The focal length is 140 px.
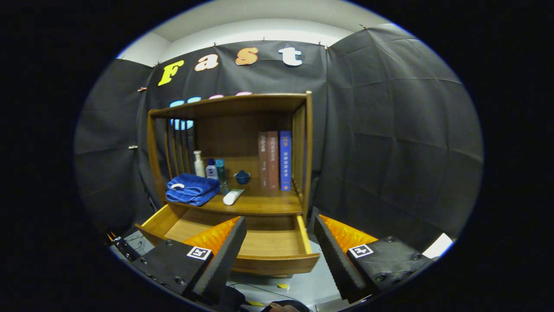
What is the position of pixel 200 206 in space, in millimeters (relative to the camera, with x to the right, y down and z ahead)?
(-269, 173, 404)

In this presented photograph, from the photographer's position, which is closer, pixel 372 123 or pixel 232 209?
pixel 232 209

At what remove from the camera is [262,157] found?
0.547m

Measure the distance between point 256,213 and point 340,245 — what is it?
35.3cm

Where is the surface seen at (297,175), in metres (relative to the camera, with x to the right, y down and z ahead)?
(0.063, 0.059, 0.522)

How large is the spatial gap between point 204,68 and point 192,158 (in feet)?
3.016

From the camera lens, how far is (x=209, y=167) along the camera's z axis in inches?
24.06

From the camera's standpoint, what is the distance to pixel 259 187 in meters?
0.592

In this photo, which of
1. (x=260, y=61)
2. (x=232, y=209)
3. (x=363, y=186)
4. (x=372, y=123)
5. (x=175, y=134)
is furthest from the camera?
(x=260, y=61)

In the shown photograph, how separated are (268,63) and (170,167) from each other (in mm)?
1051

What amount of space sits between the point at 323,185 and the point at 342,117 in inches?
24.46

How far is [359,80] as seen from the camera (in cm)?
67.9

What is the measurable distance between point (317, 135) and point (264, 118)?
0.507 m

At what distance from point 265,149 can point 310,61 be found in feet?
3.259

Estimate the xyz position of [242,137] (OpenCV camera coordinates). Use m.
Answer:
(-0.190, -0.144, 0.693)

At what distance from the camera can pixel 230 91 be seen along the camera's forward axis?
0.899 meters

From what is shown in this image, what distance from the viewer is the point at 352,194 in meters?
0.834

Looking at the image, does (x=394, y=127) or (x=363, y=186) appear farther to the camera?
(x=363, y=186)

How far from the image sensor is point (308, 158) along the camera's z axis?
0.368 m

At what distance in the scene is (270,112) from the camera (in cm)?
59.0

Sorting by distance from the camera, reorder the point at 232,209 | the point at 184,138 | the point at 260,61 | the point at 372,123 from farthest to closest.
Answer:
the point at 260,61, the point at 372,123, the point at 184,138, the point at 232,209

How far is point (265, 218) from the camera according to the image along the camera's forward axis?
526mm
